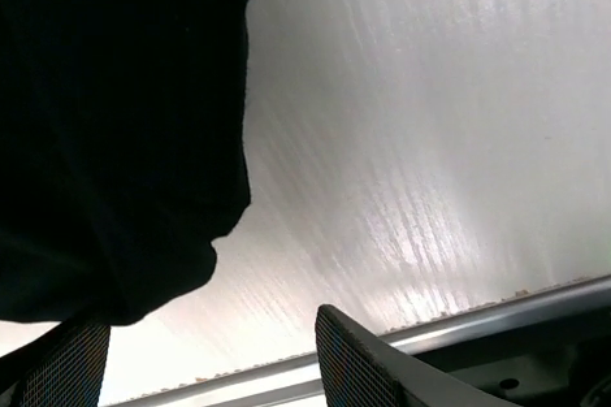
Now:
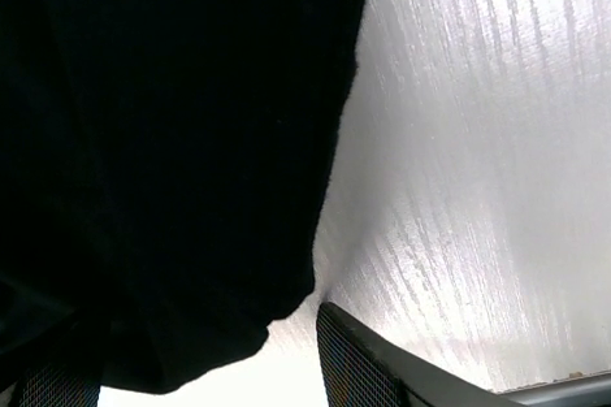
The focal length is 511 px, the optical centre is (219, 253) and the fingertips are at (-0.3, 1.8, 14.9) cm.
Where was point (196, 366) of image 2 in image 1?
[158, 296]
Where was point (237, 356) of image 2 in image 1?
[194, 283]
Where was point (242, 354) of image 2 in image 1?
[199, 280]
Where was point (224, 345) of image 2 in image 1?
[180, 271]
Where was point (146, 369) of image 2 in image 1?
[110, 304]
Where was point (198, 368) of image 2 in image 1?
[160, 299]
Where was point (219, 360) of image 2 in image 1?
[178, 289]
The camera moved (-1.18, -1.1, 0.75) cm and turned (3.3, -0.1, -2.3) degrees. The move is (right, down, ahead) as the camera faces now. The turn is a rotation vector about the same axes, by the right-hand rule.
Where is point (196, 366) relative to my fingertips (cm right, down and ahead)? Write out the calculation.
Match in image 1: (158, 296)
Lens distortion: small
With the camera's turn undone = (158, 296) rotated by (-3.3, 0.1, 2.3) degrees = (156, 323)
Disparity in y = 323 - 366 = -43 px
Pixels from centre = 323 - 253 = 70 px
Depth = (focal length * move down - pixels from centre * move ahead) / disparity = (511 * (-1.1) - 70 * 0.75) / (-43) = (-562.1 - 52.5) / (-43) = -614.6 / (-43) = 14.3 cm
Right of the camera = (x - centre x) * depth / focal length = (196 - 219) * 14.3 / 511 = -0.6 cm
Down from the camera = (y - centre y) * depth / focal length = (366 - 253) * 14.3 / 511 = 3.2 cm
From the fingertips = (right, down, depth) - fingertips = (-0.6, 3.2, 14.3) - (-0.3, 1.8, 14.9) = (-0.3, 1.4, -0.6) cm
If I closed now, would that point be between the fingertips? yes
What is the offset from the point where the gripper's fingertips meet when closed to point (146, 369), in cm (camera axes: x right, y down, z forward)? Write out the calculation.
Match in image 1: (110, 304)
Lens distortion: small
With the camera's turn undone = (110, 304) rotated by (-3.3, 0.1, 2.3) degrees = (108, 329)
Disparity in y = 329 - 369 = -40 px
Pixels from centre = 329 - 253 = 76 px
Depth = (focal length * move down - pixels from centre * move ahead) / disparity = (511 * (-1.1) - 76 * 0.75) / (-40) = (-562.1 - 57) / (-40) = -619.1 / (-40) = 15.5 cm
Right of the camera = (x - centre x) * depth / focal length = (146 - 219) * 15.5 / 511 = -2.2 cm
Down from the camera = (y - centre y) * depth / focal length = (369 - 253) * 15.5 / 511 = 3.5 cm
From the fingertips = (right, down, depth) - fingertips = (-2.2, 3.5, 15.5) - (-0.3, 1.8, 14.9) = (-1.9, 1.7, 0.6) cm
If I closed now, would that point be between the fingertips? maybe
